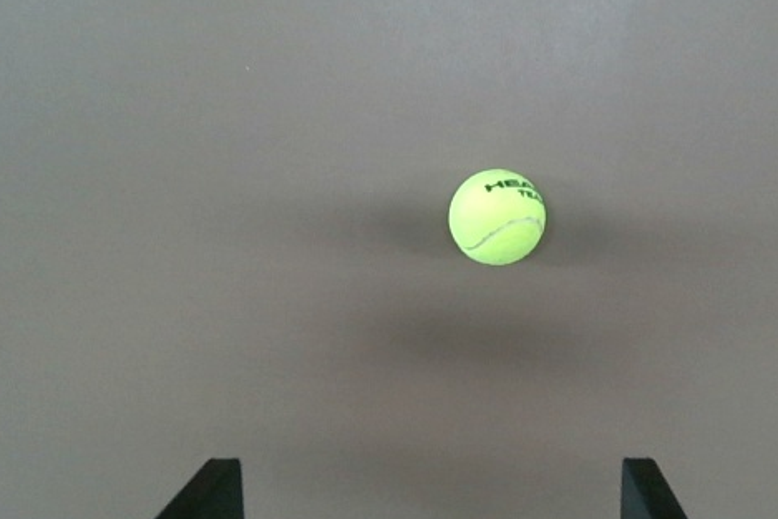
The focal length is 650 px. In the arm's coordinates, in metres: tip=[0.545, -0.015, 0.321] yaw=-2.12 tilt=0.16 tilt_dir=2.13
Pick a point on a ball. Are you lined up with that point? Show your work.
Ball: at (498, 216)
Where the gripper would land: (487, 230)
Gap right in the picture ≈ 0.007 m
Gap up in the picture ≈ 0.009 m
Picture right, in the arm's axes = (cos(yaw), sin(yaw)) = (cos(-2.12), sin(-2.12)) = (-0.522, -0.853)
Picture up, in the arm's axes = (-sin(yaw), cos(yaw)) = (0.853, -0.522)
Move = gap right · picture right + gap up · picture up = 0.007 · (-0.522, -0.853) + 0.009 · (0.853, -0.522) = (0.004, -0.011) m
New position = tip + move = (0.545, -0.015) + (0.004, -0.011) = (0.549, -0.026) m
Distance to move = √(0.004² + (-0.011)²) = 0.012 m
Lined up (within 0.02 m)? 0.012 < 0.02, so yes
